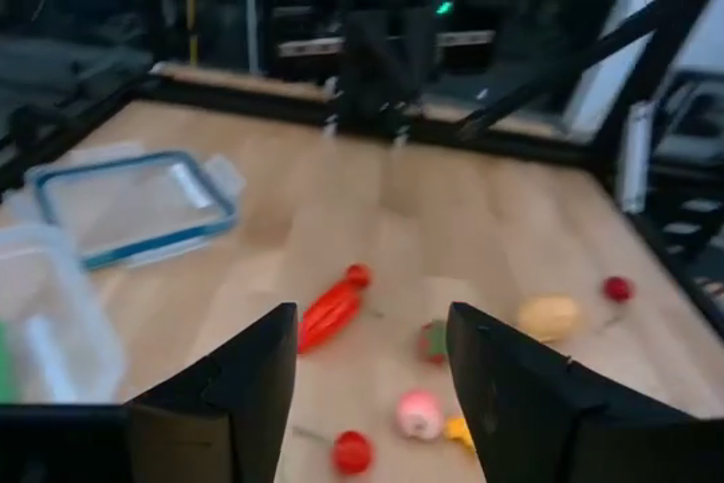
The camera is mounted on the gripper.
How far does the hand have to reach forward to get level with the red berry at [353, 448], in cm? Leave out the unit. 10.8
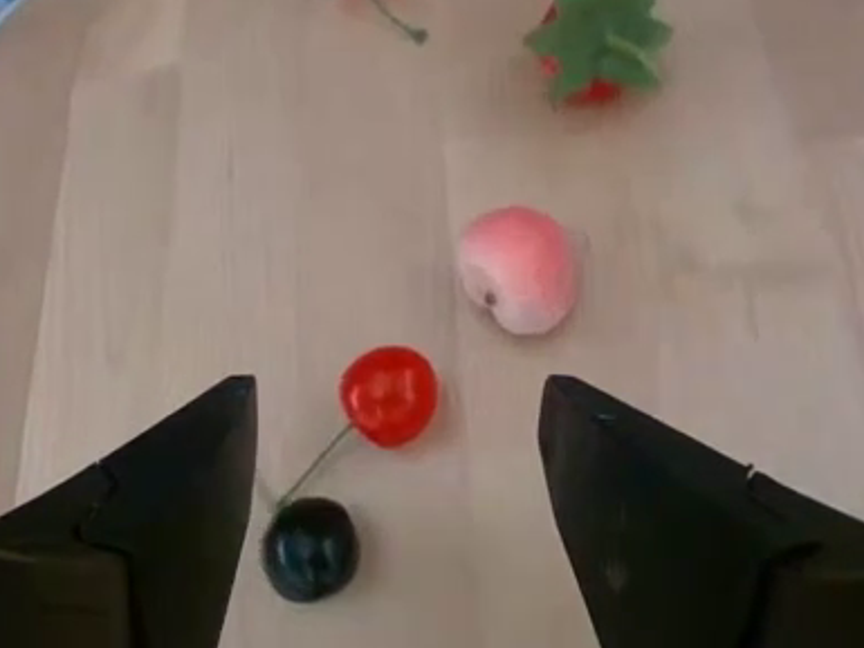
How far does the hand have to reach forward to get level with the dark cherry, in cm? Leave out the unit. 4.7
